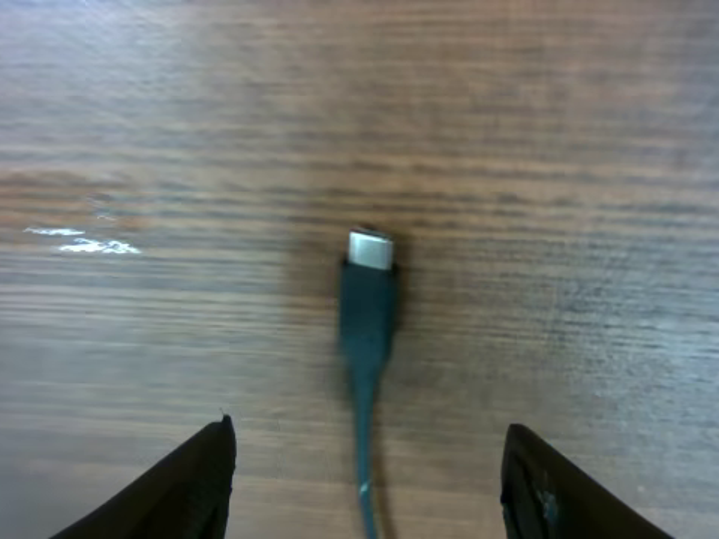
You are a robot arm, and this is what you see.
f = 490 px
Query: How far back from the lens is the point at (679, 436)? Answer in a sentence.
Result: It's about 11.5 centimeters away.
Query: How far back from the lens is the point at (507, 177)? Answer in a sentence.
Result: It's about 8.7 centimeters away.
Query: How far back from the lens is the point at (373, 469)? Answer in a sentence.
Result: It's about 13.2 centimeters away.
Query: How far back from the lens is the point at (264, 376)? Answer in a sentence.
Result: It's about 11.9 centimeters away.
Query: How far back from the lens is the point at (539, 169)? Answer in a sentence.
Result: It's about 8.6 centimeters away.
